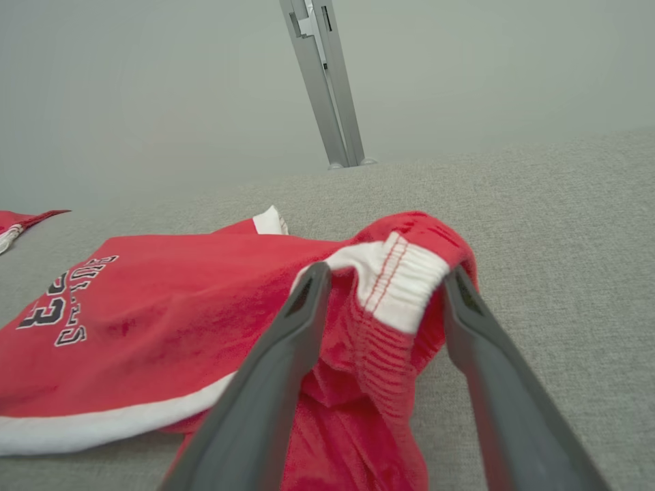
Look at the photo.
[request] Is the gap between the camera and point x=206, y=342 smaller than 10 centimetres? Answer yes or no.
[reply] No.
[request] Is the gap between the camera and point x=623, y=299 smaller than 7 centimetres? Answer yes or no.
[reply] No.
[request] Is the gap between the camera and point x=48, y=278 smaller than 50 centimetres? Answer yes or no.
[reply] Yes.
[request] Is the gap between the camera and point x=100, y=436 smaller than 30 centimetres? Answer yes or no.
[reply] Yes.
